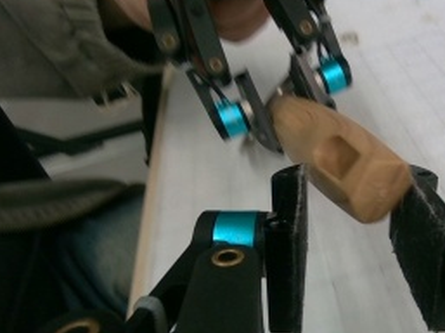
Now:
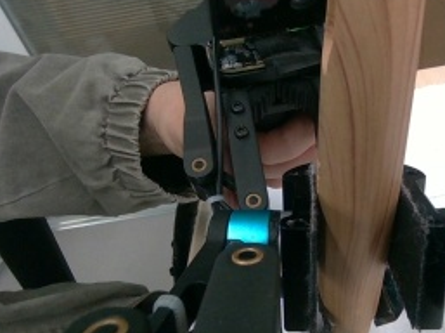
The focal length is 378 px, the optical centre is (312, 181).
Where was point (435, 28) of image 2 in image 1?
out of view
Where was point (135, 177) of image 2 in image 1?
[83, 40]
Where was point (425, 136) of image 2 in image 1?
[380, 0]
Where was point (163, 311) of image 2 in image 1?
on the gripper
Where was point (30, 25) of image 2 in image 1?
out of view
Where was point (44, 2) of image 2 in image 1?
out of view
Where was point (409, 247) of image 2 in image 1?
on the gripper
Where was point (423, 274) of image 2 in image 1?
on the gripper
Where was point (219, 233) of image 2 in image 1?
on the gripper
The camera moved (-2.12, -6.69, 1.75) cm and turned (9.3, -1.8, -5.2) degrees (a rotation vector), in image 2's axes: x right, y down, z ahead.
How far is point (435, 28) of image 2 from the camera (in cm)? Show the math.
Match in image 1: out of view, so can't triangulate
Estimated depth: about 172.3 cm
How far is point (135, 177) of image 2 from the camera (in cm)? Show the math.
Match in image 1: (83, 40)
Lens distortion: small
With the camera's turn undone = (83, 40) rotated by (-9.3, 1.8, 5.2) degrees = (120, 90)
Disparity in y = 90 - 177 = -87 px
Pixels from centre = 90 - 181 = -91 px
Depth = (focal length * move down - pixels from centre * move ahead) / disparity = (378 * (-6.69) - (-91) * 1.75) / (-87) = (-2528.82 - (-159.25)) / (-87) = -2369.57 / (-87) = 27.2 cm
